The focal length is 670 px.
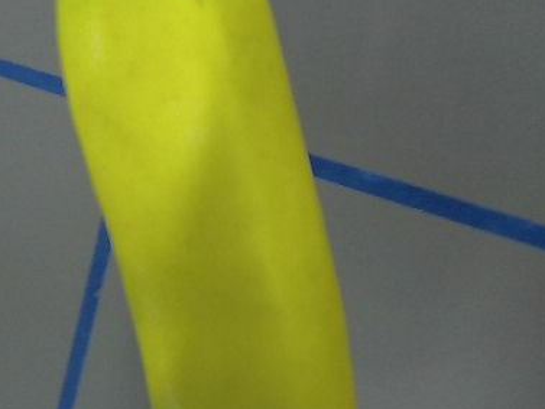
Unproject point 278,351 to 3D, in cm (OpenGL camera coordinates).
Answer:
(0.1, -2.5, -11.7)

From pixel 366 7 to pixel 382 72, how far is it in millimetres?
30

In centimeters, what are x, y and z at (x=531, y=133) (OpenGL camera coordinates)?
(10.7, 3.0, -28.8)

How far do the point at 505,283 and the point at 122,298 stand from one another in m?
0.192

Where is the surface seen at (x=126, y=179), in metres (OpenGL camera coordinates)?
(-0.025, 0.004, -0.112)

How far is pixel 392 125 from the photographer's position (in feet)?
1.001

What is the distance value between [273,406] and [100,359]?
0.900 ft

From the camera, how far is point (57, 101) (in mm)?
361

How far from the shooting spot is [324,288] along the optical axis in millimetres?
123

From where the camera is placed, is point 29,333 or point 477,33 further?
point 29,333

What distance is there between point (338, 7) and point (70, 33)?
21.7 centimetres

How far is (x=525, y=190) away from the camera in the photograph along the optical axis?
0.955ft

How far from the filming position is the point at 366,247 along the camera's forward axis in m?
0.315

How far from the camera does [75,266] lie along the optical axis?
368 millimetres

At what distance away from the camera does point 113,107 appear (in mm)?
108

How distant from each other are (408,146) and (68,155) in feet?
0.600

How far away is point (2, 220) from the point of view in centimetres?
38.2

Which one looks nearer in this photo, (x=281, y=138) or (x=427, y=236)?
(x=281, y=138)

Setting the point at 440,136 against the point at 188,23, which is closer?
the point at 188,23

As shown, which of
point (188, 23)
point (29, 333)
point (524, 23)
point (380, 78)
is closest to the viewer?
point (188, 23)

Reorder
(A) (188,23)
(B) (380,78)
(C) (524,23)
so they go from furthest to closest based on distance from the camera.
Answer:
(B) (380,78), (C) (524,23), (A) (188,23)

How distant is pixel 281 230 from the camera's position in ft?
0.382

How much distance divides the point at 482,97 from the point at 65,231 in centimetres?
22.7
